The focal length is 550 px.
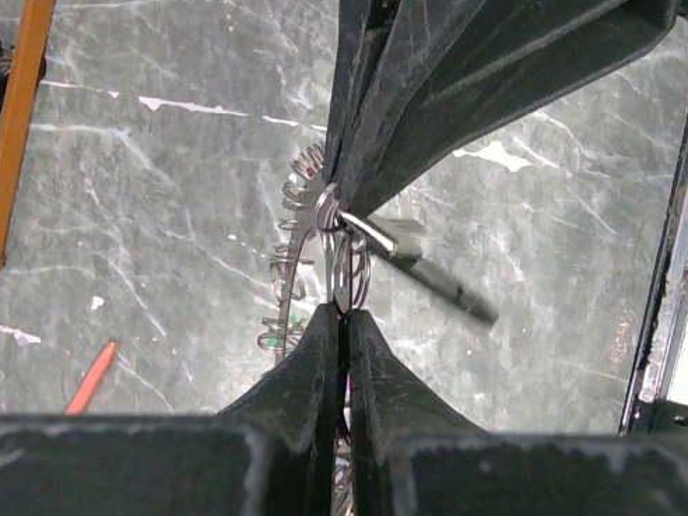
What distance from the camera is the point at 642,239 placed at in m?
0.397

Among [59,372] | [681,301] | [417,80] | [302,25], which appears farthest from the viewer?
[59,372]

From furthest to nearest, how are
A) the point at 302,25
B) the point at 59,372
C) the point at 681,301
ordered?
the point at 59,372 → the point at 302,25 → the point at 681,301

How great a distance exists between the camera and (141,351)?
0.468 metres

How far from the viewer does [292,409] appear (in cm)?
9.0

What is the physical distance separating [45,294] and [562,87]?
0.486 meters

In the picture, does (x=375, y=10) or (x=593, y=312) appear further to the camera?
(x=593, y=312)

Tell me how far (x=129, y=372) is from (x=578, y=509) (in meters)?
0.488

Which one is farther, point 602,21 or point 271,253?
point 271,253

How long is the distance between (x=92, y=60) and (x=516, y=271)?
400 mm

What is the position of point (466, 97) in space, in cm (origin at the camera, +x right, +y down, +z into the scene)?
(2.7, -3.5, 11.8)

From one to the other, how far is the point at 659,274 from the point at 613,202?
63mm

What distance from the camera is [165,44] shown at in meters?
0.464

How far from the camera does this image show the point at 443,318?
42.3cm

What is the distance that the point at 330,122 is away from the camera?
0.123 m

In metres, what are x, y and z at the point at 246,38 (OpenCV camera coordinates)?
(-0.080, -0.182, 0.451)

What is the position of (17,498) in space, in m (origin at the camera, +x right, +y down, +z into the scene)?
(-0.019, 0.014, 0.032)

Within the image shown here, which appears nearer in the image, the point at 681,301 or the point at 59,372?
the point at 681,301

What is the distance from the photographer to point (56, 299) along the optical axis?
48.3 cm

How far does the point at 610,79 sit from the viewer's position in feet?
1.312

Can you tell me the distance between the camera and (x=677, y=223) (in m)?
0.393

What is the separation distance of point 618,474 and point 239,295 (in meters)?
0.432

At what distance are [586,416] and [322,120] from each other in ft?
0.997
